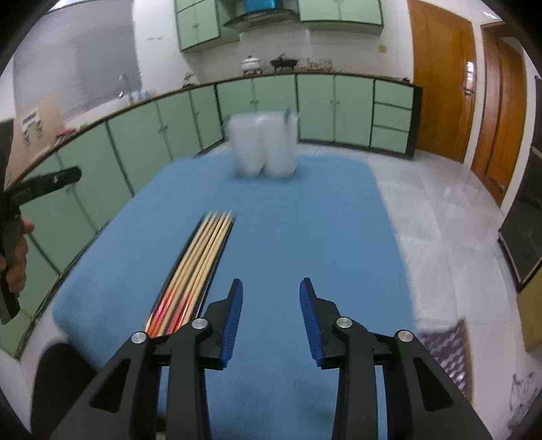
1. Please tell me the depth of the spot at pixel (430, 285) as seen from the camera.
71.3 cm
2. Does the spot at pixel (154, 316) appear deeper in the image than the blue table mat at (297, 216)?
no
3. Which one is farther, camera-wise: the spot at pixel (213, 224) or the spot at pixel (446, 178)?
the spot at pixel (446, 178)
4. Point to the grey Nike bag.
I don't see any grey Nike bag in this image.
